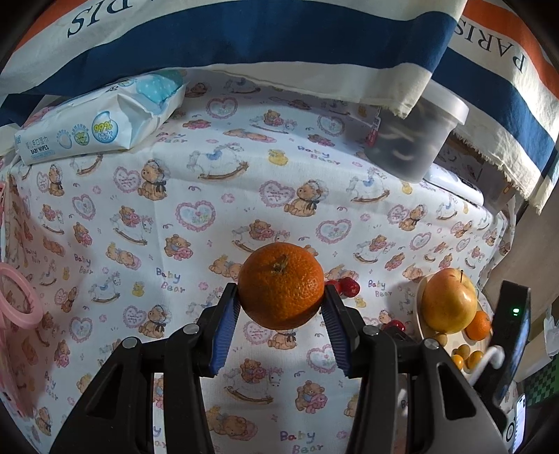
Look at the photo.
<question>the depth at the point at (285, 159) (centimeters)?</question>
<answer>Approx. 16.1 cm</answer>
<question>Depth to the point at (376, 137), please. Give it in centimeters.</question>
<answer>Approx. 18.8 cm</answer>
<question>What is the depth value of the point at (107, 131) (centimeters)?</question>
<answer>Approx. 10.7 cm</answer>
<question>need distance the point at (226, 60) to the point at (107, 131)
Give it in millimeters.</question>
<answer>Approx. 110 mm</answer>
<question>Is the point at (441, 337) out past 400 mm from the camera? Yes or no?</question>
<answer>No</answer>
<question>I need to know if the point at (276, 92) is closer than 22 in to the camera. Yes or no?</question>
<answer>Yes</answer>
